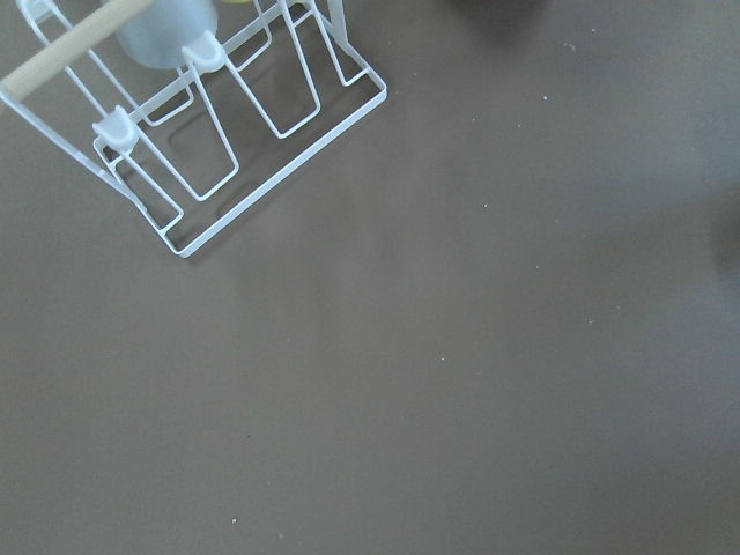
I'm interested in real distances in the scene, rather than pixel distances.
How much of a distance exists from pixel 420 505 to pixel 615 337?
0.662 feet

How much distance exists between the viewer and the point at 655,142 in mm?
456

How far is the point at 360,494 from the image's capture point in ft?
1.349

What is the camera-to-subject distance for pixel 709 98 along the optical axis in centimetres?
46.1

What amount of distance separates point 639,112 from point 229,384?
41.4 cm

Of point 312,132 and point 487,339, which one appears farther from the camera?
point 312,132

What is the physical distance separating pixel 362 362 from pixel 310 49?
0.285 meters

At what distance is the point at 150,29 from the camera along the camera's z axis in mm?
365

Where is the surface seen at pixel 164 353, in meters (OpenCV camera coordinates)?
(-0.168, 0.059, 0.440)

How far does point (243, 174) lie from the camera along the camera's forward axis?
0.467 metres

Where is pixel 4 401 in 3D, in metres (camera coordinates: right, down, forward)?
(-0.300, 0.099, 0.438)

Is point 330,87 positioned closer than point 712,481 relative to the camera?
No

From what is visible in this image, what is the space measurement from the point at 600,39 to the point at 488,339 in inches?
11.28

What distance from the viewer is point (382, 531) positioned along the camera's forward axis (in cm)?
40.5

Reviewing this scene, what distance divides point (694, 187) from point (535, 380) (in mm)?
211

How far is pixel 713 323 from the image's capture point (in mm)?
424

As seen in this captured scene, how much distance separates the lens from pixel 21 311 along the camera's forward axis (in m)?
0.452

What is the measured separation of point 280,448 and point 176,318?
0.448ft

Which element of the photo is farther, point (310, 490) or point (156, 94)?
point (156, 94)

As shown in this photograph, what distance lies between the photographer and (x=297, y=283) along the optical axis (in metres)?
0.446

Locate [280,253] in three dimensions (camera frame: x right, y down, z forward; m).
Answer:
(-0.076, -0.023, 0.452)
